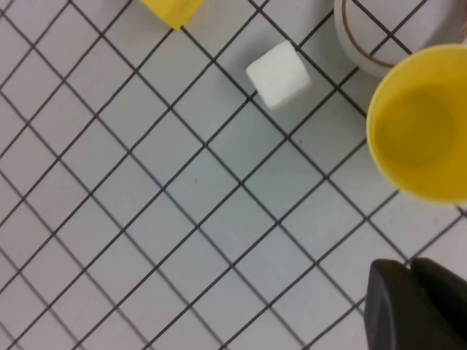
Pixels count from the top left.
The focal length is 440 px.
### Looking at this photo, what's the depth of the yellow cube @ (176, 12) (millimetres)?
about 317 millimetres

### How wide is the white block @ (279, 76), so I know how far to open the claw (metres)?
about 0.034 metres

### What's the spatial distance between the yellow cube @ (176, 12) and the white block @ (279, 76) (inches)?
about 3.5 inches

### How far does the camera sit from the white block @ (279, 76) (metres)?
about 0.298 metres

